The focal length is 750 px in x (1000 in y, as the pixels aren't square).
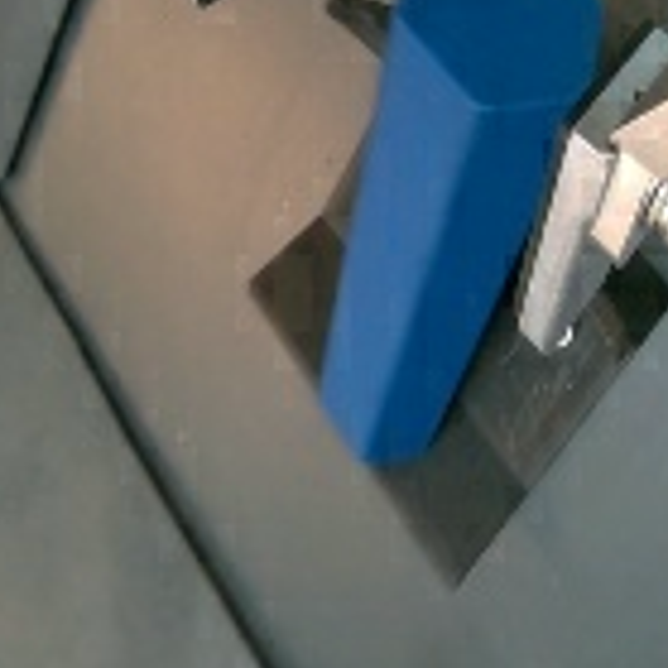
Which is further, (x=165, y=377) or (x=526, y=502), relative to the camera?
(x=165, y=377)

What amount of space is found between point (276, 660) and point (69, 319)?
0.596ft

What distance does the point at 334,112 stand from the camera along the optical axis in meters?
0.319

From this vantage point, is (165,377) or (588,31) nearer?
(588,31)

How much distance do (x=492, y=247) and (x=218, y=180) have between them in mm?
195

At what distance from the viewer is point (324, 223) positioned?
12.58 inches

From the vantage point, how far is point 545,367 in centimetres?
27.8

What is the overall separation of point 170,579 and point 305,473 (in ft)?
0.276

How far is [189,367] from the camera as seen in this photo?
0.382 m

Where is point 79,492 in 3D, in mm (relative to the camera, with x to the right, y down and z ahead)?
(-131, 61, 391)

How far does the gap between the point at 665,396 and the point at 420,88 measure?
0.151 meters

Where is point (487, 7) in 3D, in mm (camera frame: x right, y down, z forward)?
(34, -55, 163)

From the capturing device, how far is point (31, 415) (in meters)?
0.403

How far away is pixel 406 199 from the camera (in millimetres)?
186

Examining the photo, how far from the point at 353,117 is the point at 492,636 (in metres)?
0.170

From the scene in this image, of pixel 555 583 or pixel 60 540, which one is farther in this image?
pixel 60 540

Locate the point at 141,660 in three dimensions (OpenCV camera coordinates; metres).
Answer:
(-0.092, 0.117, 0.368)

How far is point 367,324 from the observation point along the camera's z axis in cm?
23.1

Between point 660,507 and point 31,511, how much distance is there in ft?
0.971

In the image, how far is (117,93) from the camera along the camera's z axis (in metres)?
0.384

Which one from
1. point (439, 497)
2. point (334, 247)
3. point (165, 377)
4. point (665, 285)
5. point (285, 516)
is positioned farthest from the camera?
point (165, 377)

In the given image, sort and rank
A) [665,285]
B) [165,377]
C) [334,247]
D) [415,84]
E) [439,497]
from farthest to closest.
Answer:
[165,377]
[334,247]
[439,497]
[665,285]
[415,84]

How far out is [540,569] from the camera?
297mm
